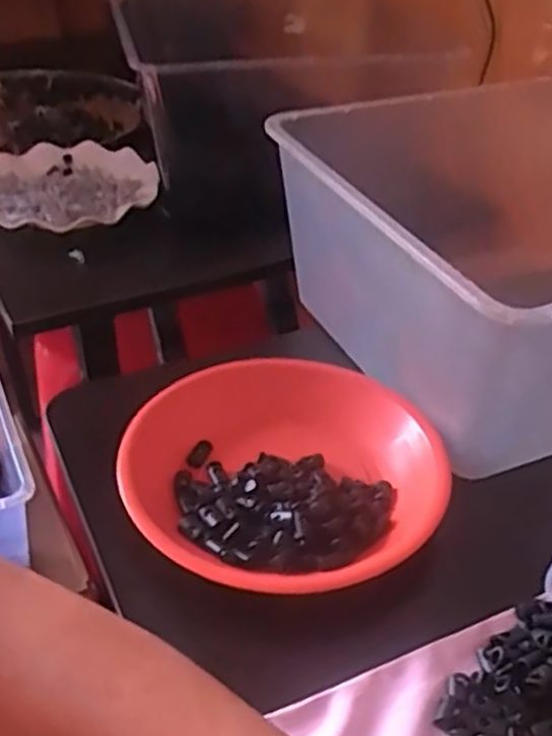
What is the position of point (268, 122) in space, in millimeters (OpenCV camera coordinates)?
(-6, -178, 575)

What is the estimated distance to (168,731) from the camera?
10.24 inches

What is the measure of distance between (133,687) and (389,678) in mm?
144

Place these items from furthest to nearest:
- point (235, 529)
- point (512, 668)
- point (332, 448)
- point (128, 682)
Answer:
point (332, 448) > point (235, 529) > point (512, 668) > point (128, 682)

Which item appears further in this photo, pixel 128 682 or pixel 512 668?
pixel 512 668

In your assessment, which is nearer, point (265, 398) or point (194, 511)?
point (194, 511)

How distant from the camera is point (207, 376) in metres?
0.522

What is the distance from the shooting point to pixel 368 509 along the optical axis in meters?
0.442

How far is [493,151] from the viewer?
0.746m

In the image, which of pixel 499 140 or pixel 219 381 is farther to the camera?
pixel 499 140

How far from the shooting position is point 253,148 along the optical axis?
73.4 centimetres

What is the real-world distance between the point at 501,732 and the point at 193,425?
259 millimetres

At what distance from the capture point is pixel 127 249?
0.742 m

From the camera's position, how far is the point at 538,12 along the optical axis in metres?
0.714

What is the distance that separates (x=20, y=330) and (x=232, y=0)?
1.943ft

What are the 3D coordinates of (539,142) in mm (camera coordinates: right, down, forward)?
(244, -207, 734)

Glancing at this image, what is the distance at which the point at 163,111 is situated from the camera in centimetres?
69.9

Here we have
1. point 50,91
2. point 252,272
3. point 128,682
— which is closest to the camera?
point 128,682

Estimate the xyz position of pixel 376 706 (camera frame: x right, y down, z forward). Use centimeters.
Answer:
(4.8, 16.2, 34.8)

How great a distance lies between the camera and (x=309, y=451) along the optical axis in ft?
1.623

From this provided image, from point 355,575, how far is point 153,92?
0.470m

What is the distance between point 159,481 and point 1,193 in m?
0.444

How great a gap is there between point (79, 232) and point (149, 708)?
52.8 cm
